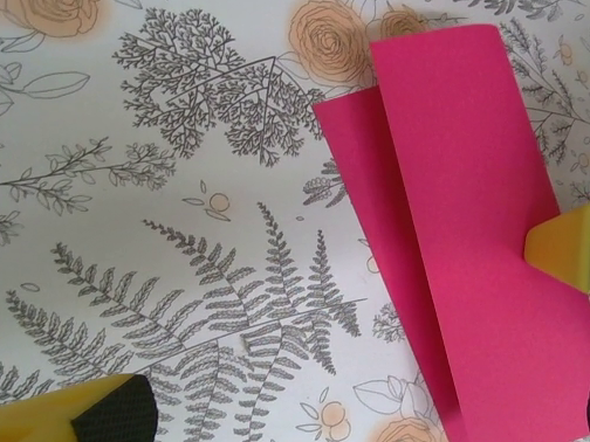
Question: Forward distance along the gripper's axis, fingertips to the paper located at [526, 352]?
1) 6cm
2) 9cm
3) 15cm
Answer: 2

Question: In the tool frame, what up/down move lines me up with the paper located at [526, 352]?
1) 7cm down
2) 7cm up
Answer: 1

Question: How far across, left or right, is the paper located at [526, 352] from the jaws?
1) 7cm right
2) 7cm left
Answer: 1

